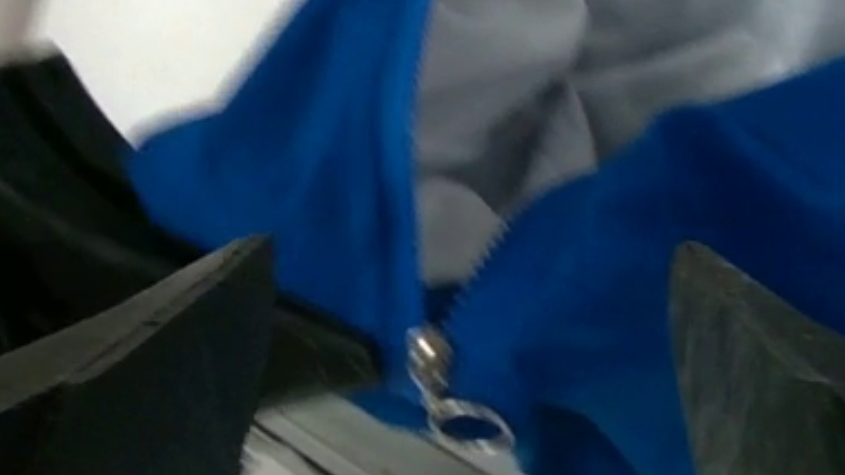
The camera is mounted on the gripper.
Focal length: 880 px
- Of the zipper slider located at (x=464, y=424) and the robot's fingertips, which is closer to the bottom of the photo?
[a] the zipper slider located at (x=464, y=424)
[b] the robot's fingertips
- a
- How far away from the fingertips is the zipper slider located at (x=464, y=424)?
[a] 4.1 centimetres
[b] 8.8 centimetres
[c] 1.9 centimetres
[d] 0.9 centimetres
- b
